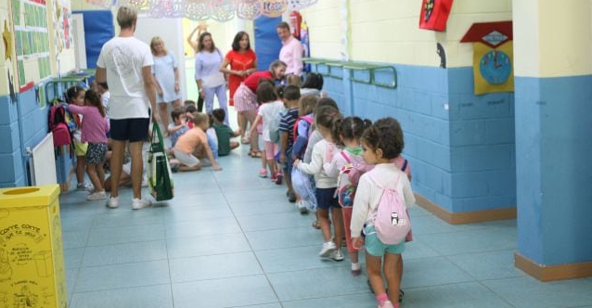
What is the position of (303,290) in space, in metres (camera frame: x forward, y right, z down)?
(4.43, 0.04, 0.75)

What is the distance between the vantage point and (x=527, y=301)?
4.07m

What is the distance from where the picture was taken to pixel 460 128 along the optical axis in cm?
575

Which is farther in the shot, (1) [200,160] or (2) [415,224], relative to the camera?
(1) [200,160]

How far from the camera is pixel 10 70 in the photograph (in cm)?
464

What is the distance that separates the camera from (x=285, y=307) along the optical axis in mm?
4159

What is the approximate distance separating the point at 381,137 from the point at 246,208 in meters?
3.03

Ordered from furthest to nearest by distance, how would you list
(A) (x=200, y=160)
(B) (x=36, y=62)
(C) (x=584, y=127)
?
(A) (x=200, y=160) > (B) (x=36, y=62) > (C) (x=584, y=127)

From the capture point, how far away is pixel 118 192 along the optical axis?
724 cm

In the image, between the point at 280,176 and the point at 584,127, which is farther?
the point at 280,176

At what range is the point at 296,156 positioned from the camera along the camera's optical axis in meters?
5.60

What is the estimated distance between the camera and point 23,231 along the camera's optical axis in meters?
3.83

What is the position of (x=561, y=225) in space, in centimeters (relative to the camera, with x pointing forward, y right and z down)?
(440, 144, 39)

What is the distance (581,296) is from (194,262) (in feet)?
7.61

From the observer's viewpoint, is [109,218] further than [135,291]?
Yes

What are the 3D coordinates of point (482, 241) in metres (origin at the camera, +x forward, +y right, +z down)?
(5.28, 1.21, 0.57)

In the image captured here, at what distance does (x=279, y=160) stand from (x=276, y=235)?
1.08 m

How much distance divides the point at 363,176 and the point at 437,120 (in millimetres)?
2196

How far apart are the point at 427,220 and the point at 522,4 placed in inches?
82.8

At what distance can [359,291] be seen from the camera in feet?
14.4

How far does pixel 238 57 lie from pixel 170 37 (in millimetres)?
1932

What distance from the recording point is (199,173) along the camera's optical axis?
851 cm

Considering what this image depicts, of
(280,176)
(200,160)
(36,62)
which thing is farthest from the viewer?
(200,160)
